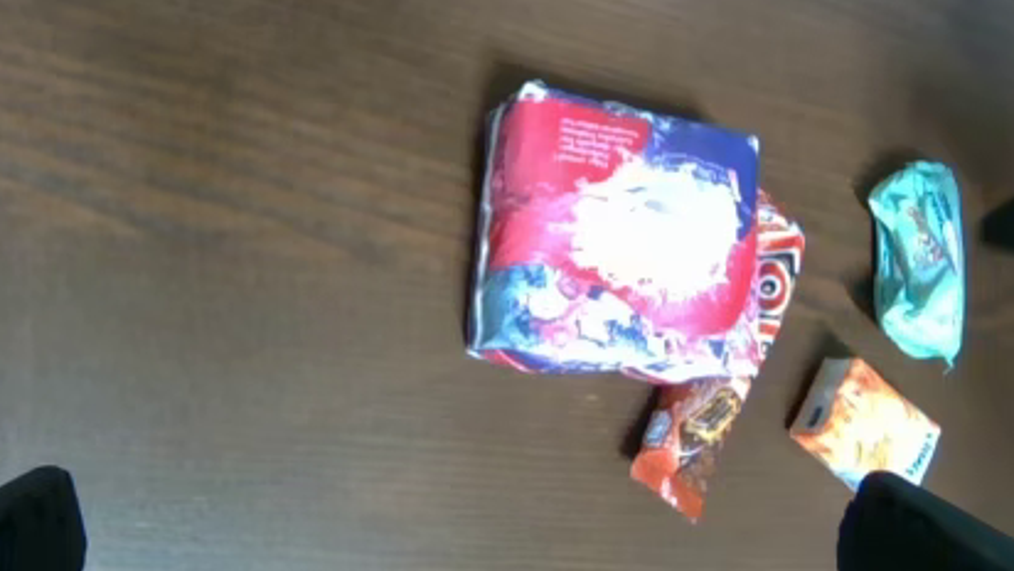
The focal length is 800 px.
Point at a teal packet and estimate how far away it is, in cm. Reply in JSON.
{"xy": [911, 203], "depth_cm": 46.3}
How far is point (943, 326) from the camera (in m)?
0.465
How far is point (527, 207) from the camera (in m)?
0.341
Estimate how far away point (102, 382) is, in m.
0.318
